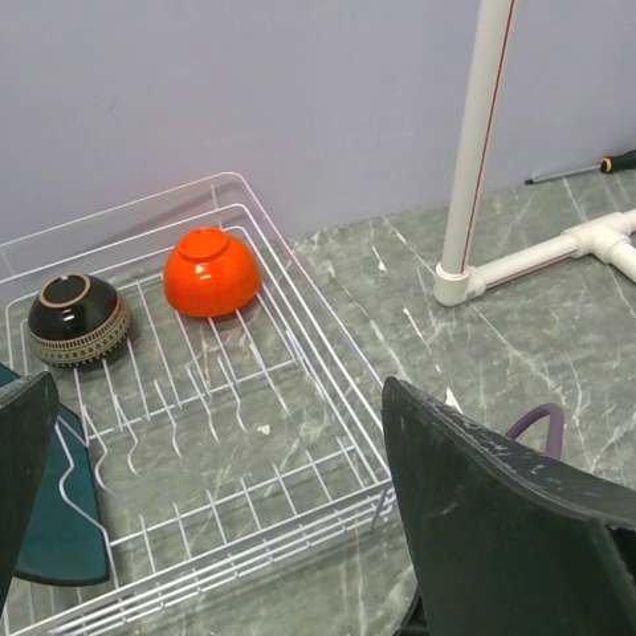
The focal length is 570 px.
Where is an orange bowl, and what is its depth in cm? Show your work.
Location: (212, 277)
Opposite edges: (163, 272), (260, 272)
Size in pixels = 260 − 163 = 97 px
Actual size ≈ 10.4 cm
Depth = focal length × actual size ÷ size in pixels = 570 × 10.4 ÷ 97 = 61.1 cm
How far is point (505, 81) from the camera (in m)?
0.634
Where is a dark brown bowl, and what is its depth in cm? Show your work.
Location: (80, 317)
Opposite edges: (29, 332), (126, 306)
Size in pixels = √((126 − 29)² + (332 − 306)²) = 100 px
Actual size ≈ 10.2 cm
Depth = focal length × actual size ÷ size in pixels = 570 × 10.2 ÷ 100 = 58.1 cm
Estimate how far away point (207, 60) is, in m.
0.564
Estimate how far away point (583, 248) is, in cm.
61.9
